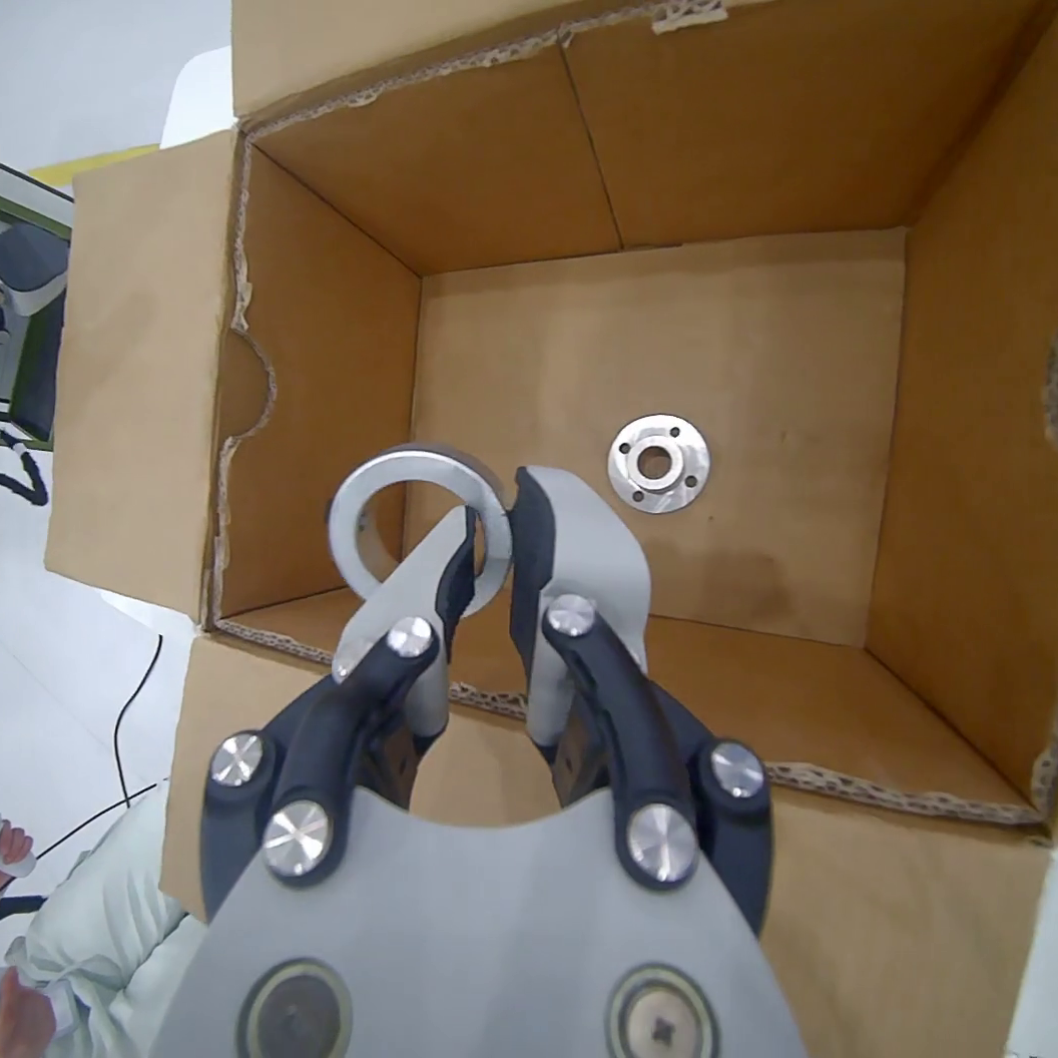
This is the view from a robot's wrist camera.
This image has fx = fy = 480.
Prompt: width of the flat metal flange disc?
Response: Approx. 0.059 meters

Prompt: Camera-wise, the flat metal flange disc or the box, which is closer?
Response: The box

